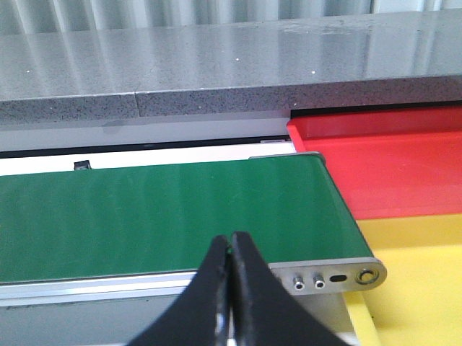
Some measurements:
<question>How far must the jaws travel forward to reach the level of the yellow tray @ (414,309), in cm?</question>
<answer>Around 12.7 centimeters</answer>
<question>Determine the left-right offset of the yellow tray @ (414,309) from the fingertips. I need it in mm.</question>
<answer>142 millimeters right</answer>
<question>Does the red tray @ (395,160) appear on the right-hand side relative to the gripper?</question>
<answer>Yes</answer>
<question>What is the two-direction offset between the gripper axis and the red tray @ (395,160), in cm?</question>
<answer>21.8 centimeters right; 9.3 centimeters down</answer>
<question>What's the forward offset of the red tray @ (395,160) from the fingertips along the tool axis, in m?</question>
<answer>Around 0.357 meters</answer>
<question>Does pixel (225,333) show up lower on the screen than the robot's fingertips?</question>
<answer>Yes</answer>
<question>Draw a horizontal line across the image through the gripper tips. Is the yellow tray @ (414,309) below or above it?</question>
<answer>Below</answer>
